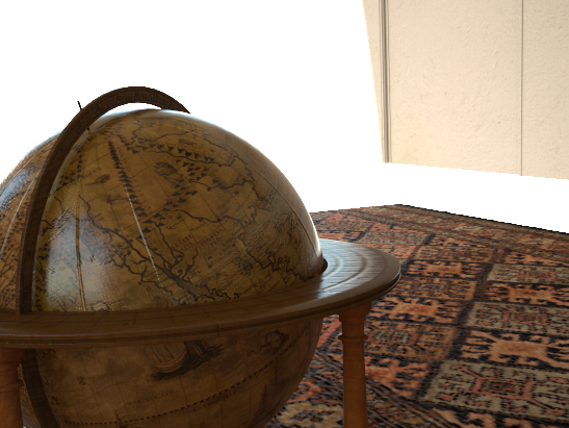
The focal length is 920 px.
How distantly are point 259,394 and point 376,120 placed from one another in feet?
59.2

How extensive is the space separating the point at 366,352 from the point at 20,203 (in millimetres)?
3256

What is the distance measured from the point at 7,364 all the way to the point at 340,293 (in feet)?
2.30

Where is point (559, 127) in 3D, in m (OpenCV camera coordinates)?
(4.09, -1.27, 14.25)

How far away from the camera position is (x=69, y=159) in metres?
2.03

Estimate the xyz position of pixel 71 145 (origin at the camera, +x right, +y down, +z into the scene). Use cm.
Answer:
(-47, -15, 203)

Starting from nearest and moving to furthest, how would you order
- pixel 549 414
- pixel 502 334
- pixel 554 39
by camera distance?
1. pixel 549 414
2. pixel 502 334
3. pixel 554 39

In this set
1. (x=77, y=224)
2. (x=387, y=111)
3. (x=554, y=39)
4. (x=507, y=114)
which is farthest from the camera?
(x=387, y=111)

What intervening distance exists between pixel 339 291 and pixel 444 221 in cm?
829

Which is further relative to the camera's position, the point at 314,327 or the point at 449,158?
the point at 449,158

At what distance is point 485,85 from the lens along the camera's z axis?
16.1 meters

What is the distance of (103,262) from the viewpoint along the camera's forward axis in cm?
189

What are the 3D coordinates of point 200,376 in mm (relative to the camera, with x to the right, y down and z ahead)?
(-180, 346, 1943)

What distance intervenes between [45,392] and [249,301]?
19.2 inches

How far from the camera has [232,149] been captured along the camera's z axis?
7.03ft

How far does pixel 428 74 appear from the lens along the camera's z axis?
17894mm

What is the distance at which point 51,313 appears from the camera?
187 cm

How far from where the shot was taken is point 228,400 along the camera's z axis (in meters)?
2.01

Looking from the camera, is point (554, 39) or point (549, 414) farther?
point (554, 39)

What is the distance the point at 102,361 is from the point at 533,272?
5.62m

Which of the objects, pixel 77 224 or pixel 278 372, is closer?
pixel 77 224

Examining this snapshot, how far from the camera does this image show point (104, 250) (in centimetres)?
190

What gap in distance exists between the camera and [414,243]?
8.67m
